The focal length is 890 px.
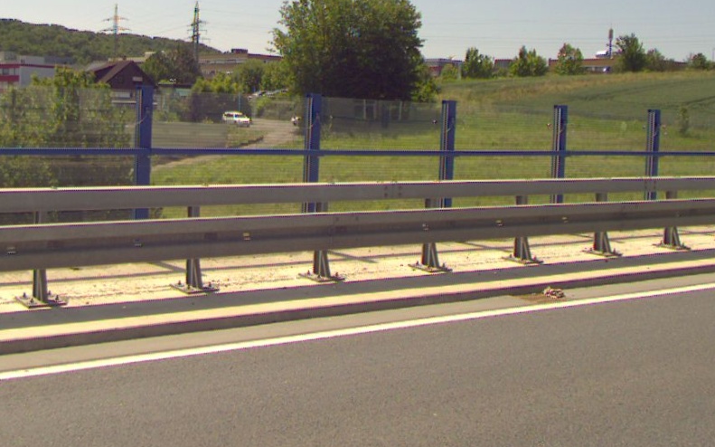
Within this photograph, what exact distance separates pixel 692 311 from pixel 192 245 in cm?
396

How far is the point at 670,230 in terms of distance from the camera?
1160 centimetres

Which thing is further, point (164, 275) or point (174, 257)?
point (174, 257)

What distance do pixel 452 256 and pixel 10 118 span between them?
33200 millimetres

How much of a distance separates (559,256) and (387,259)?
1941 millimetres

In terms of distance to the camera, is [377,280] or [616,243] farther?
[616,243]

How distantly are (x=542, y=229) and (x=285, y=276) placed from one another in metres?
4.70

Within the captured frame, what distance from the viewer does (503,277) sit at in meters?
8.56

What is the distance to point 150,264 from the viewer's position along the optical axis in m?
7.63

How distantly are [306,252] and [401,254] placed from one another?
1.16 meters

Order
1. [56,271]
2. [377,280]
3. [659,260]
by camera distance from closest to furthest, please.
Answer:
[56,271] → [377,280] → [659,260]

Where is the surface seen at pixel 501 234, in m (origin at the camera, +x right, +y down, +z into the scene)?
(1.59, 0.10, 10.75)

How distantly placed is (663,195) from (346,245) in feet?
13.2

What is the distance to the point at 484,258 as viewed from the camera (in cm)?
917

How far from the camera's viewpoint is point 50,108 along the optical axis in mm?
36701

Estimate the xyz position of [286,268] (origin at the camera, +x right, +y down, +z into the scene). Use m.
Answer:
(-0.63, 0.37, 7.82)

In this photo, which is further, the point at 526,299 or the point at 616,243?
the point at 616,243

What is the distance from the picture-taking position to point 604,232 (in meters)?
11.7

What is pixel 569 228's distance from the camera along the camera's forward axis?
38.0 feet

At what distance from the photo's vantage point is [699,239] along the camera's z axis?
11.5m

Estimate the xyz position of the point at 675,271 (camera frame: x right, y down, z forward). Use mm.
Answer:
(3113, 427, 9799)

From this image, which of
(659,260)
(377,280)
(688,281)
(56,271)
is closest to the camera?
(56,271)

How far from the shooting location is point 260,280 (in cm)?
741
